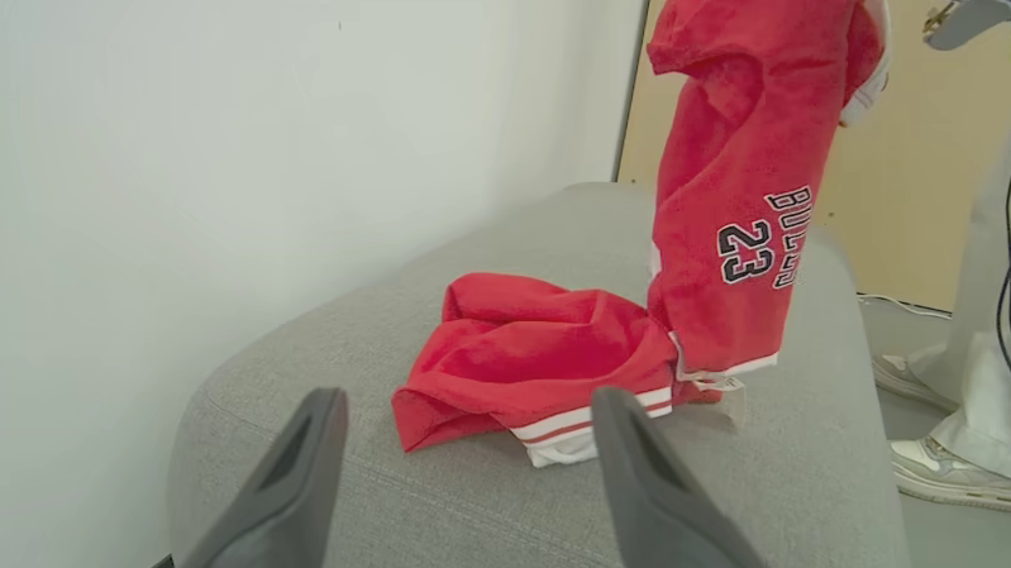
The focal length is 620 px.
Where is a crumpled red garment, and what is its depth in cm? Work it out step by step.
Location: (533, 354)
Opposite edges: (544, 465), (563, 287)
Apparent span = √((563 − 544)² + (465 − 287)²) = 179 px
Actual span ≈ 11.7 cm
Depth = focal length × actual span / apparent span = 620 × 11.7 / 179 = 40.5 cm
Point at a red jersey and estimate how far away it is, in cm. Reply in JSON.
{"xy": [748, 135], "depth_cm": 30.8}
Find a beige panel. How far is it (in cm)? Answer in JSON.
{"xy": [919, 160], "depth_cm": 139.1}
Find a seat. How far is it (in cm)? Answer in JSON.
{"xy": [457, 566], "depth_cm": 38.0}
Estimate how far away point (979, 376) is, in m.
0.856
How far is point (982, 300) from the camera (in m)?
0.878
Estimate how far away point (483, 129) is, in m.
1.009
